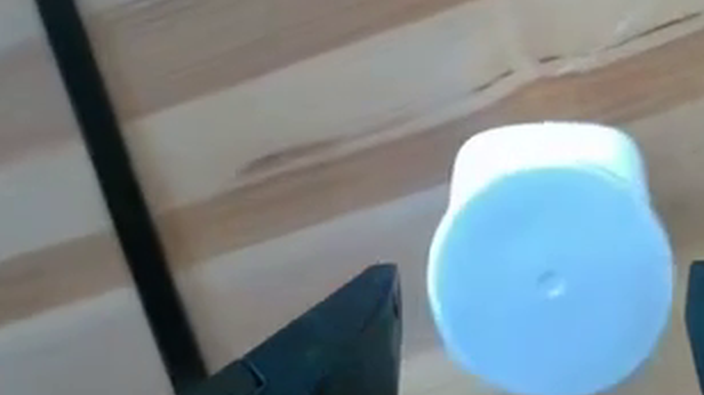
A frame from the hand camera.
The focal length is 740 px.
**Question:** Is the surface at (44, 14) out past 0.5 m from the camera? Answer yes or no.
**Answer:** no

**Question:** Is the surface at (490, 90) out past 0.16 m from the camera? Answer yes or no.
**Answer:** yes

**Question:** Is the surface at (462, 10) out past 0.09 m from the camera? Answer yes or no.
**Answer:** yes

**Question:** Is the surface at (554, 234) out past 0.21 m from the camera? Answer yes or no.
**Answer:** no

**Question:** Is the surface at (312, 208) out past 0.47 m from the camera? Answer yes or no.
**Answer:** no

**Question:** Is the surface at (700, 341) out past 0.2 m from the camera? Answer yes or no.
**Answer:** no

